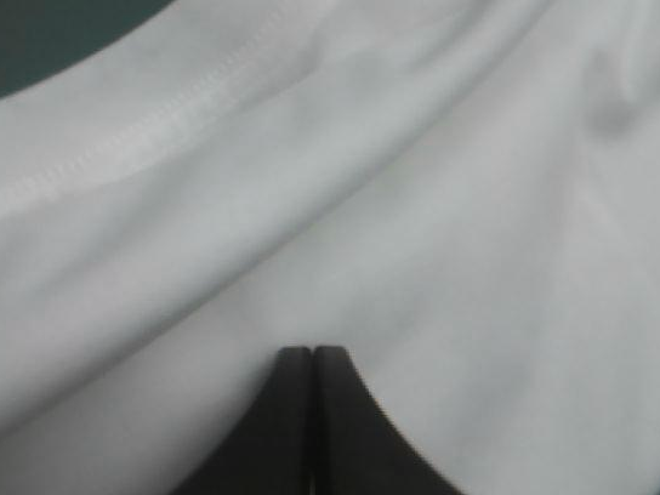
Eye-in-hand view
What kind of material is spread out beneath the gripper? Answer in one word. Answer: Fabric
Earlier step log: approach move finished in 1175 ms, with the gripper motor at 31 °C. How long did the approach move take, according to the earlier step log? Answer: 1175 ms
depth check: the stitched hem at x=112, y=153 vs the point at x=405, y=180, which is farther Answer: The point at x=405, y=180
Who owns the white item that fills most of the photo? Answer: The photo can't show who owns it.
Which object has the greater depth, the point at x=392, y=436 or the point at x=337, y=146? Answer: The point at x=337, y=146
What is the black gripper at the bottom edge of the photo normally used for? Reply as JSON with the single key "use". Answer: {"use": "grasping and holding objects"}
